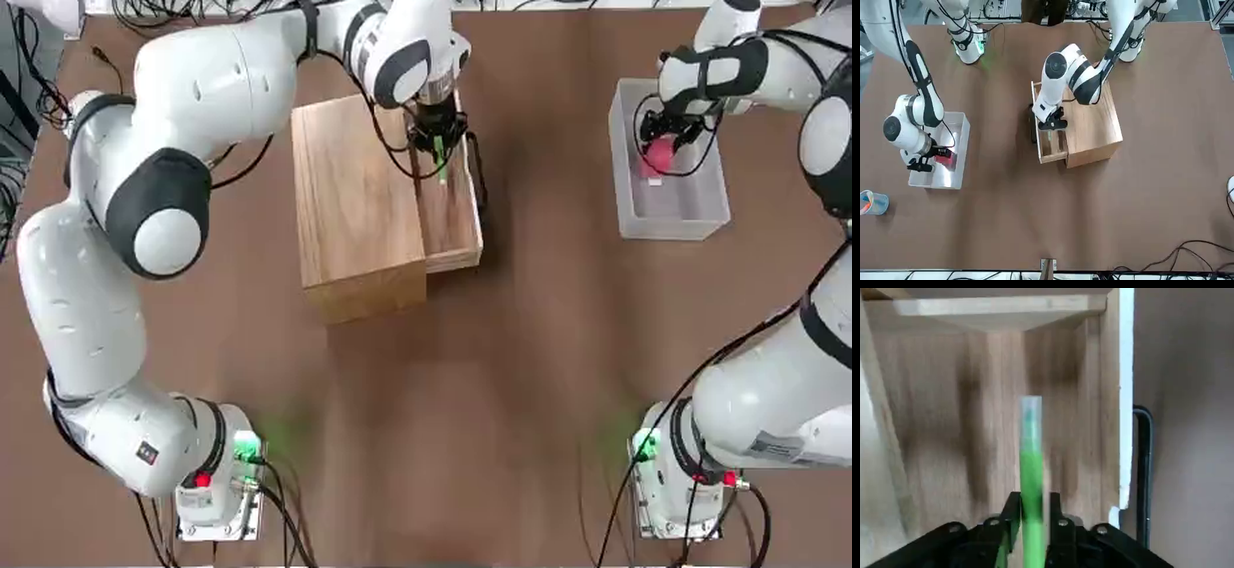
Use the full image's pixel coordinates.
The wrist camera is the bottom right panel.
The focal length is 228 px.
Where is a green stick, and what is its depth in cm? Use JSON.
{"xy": [1031, 463], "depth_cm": 13.9}
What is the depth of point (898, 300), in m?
0.128
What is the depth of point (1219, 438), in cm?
35.1
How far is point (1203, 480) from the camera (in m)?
0.364
